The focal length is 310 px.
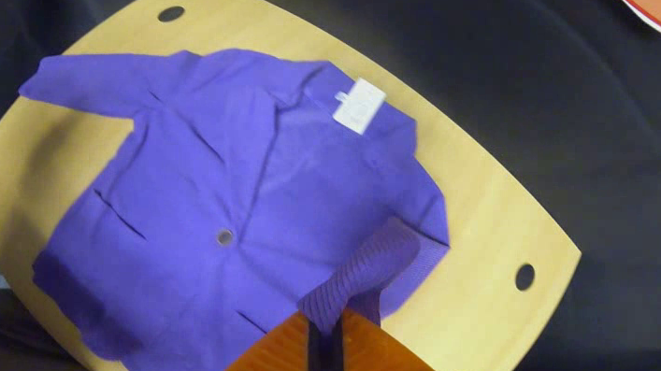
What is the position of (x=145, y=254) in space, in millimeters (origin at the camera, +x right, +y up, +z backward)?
(-239, -101, -327)

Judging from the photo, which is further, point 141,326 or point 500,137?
point 500,137

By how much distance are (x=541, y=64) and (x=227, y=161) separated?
0.411 meters

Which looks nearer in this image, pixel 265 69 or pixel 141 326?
pixel 141 326

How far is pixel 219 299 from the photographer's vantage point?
33.5cm

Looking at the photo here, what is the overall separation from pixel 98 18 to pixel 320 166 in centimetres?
75.7

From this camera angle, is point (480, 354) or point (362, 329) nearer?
point (362, 329)

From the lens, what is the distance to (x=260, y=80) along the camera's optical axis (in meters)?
0.412

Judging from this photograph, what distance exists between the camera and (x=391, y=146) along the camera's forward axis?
1.442 feet

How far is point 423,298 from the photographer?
402 mm

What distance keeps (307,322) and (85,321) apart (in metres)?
0.396

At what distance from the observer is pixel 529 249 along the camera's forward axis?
0.459 meters

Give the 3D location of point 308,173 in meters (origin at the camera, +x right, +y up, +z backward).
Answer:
(-0.030, 0.019, -0.409)

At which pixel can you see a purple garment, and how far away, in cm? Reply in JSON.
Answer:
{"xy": [238, 201], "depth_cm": 38.0}

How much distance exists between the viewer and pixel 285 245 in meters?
0.379

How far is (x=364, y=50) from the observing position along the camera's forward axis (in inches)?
18.10

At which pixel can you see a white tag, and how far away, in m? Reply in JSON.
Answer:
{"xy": [361, 104], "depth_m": 0.447}

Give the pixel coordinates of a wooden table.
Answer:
[22,164]

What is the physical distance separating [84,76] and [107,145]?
19.5cm

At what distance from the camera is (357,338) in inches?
4.33
